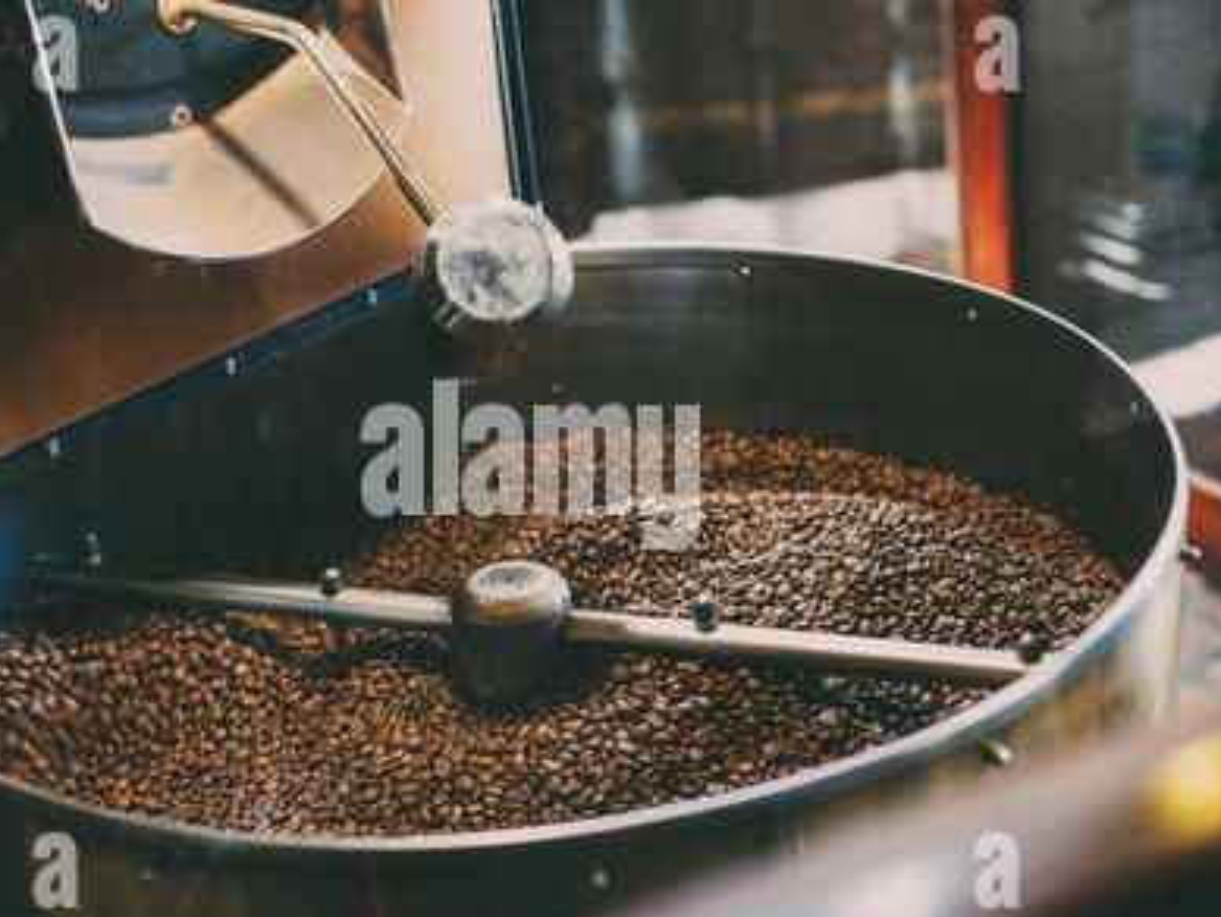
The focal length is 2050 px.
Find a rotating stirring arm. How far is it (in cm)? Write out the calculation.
Pixel: (544, 626)
Opposite edges: (36, 569), (1034, 664)
Span in pixels = sqrt((1034 - 36)**2 + (664 - 569)**2) = 1003 px
Real span ~ 57.8 cm
Depth = focal length * real span / span in pixels = 2050 * 57.8 / 1003 = 118.1 cm
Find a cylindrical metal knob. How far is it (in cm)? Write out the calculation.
Pixel: (491, 287)
Opposite edges: (469, 378), (513, 199)
Span in pixels = sqrt((513 - 469)**2 + (378 - 199)**2) = 184 px
Real span ~ 9.2 cm
Depth = focal length * real span / span in pixels = 2050 * 9.2 / 184 = 102.5 cm
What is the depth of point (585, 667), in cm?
126.1
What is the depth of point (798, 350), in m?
1.506
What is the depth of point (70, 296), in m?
1.095
